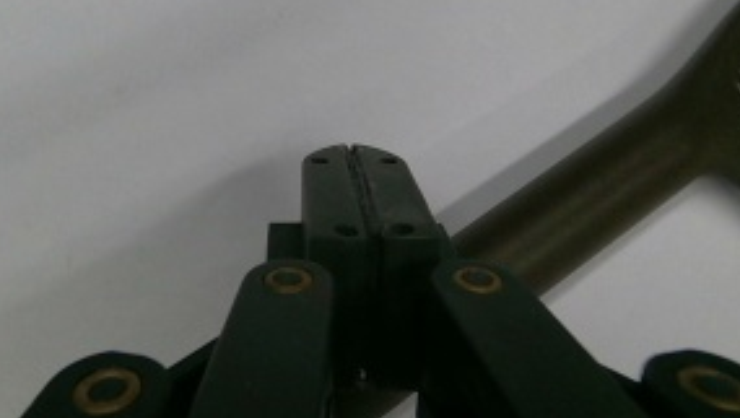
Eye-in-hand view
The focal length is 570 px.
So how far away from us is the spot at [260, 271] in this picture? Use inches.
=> About 2.9 inches.
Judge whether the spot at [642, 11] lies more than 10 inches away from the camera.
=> nope
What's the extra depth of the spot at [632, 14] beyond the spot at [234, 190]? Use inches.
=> Roughly 0.9 inches farther from the camera.
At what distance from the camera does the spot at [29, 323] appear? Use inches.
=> It's roughly 4.1 inches from the lens.
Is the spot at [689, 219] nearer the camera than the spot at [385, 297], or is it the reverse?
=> That would be the spot at [385, 297].
